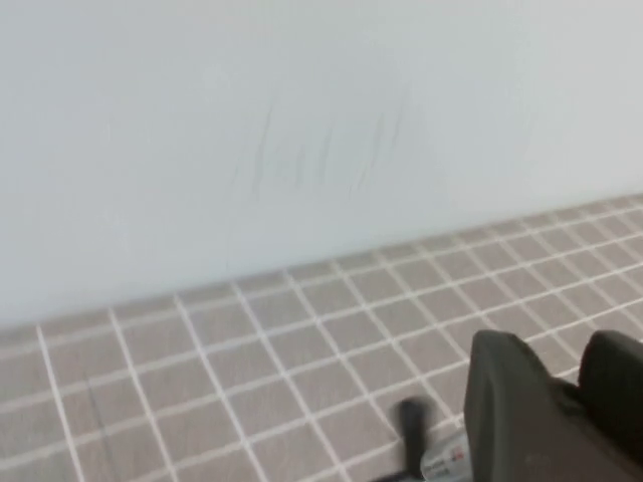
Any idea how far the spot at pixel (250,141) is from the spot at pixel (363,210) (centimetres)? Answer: Straight line: 14.9 centimetres.
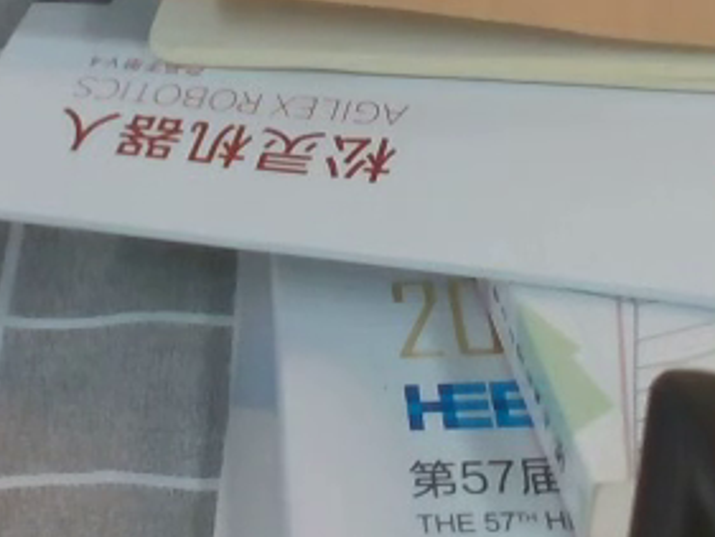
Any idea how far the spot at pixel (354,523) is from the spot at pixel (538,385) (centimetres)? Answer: Straight line: 3.7 centimetres.
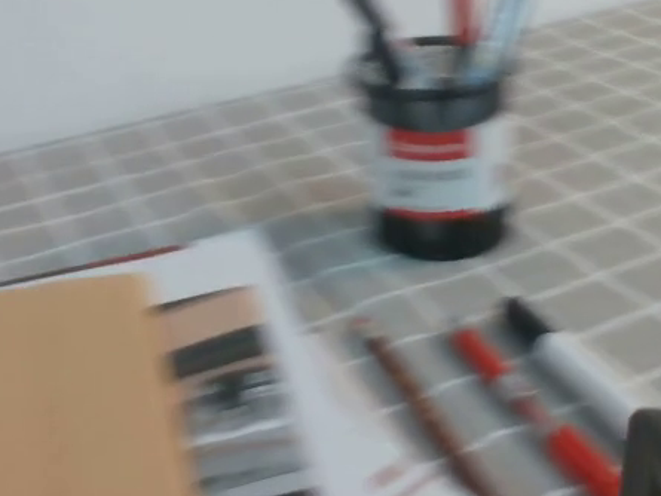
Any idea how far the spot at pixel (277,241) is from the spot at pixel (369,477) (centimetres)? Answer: Straight line: 24.0 centimetres.
